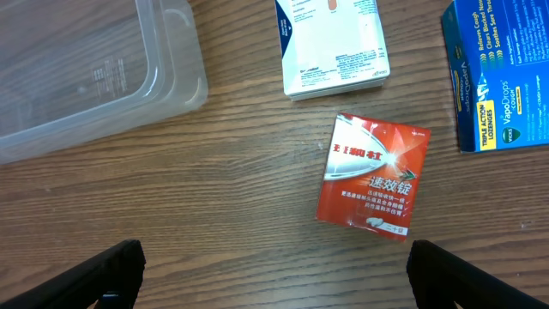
### Up or down, and how much, to bring the fingers in line with the blue box at (x=503, y=73) in the wrist camera picture? [inches] Return JSON. Positive means down.
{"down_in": -1.7}

### Determine the vertical component, in the gripper camera image, of the white box at (x=333, y=43)'s offset from the gripper's pointing line. [inches] Return JSON. Use signs: + is down.
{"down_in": -2.3}

### Left/right offset of the white box at (x=333, y=43) with respect to the end effector? [inches] Return JSON. Positive means right.
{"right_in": 1.8}

### Hey, is the red box at (x=370, y=175) within 9.2 in of your fingertips right now? Return JSON.
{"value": true}

### Before grasping the blue box at (x=503, y=73), does the gripper need to go left? Return JSON.
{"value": false}

